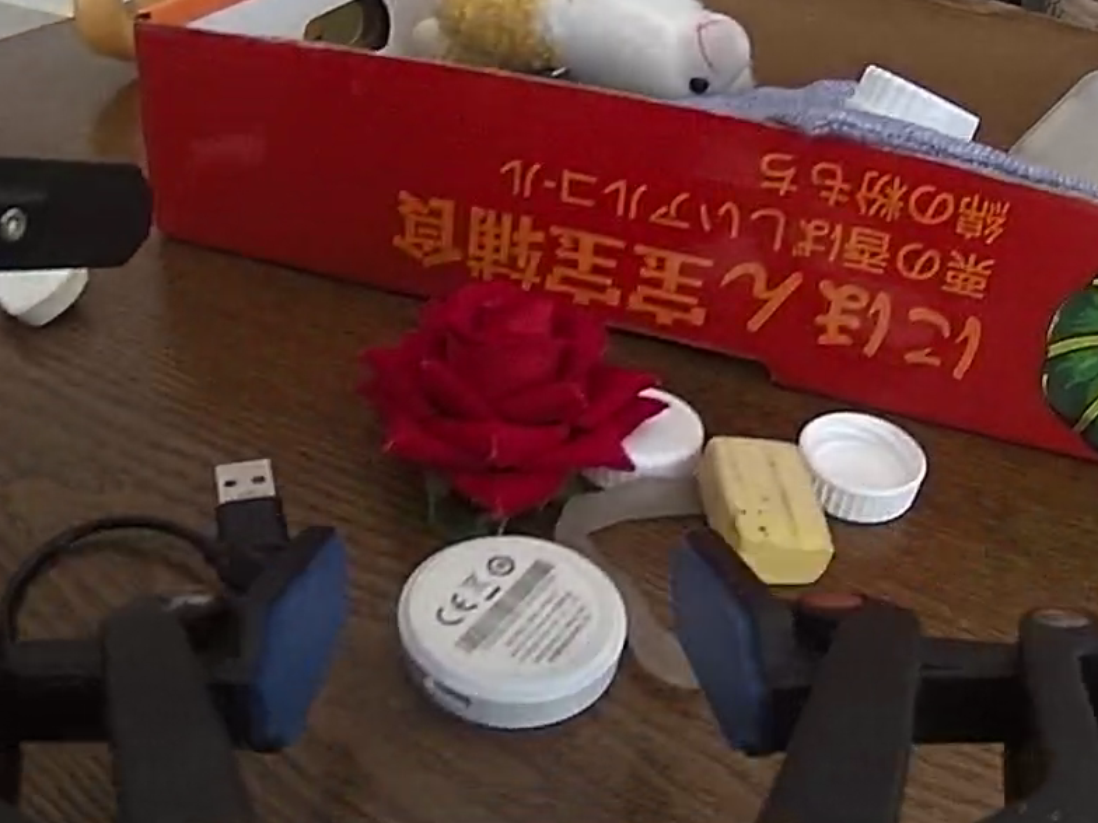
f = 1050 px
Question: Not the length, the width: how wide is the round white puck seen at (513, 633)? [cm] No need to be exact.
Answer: 4 centimeters.

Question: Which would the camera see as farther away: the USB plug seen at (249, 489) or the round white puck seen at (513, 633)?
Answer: The USB plug.

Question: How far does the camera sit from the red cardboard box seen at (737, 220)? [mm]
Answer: 242 millimeters.

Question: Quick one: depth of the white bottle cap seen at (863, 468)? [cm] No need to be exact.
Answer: 22 centimeters.

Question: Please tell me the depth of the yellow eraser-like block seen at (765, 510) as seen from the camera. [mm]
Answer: 202 millimeters.

